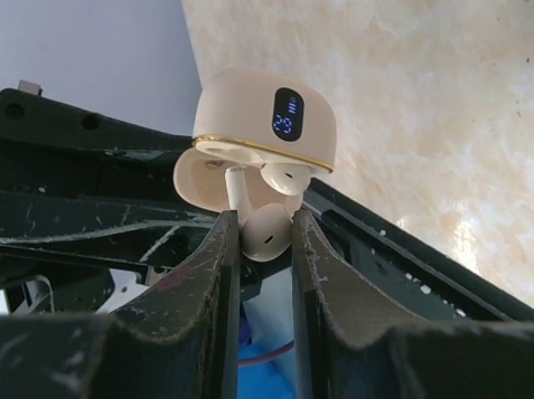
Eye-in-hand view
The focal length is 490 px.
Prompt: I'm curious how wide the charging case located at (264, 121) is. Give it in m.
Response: 0.031 m.

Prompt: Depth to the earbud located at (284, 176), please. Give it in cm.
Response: 15.8 cm.

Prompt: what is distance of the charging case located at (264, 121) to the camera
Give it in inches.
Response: 6.2 in.

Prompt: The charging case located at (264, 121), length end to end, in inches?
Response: 1.8 in.

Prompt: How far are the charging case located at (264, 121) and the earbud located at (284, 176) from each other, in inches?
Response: 0.7 in.

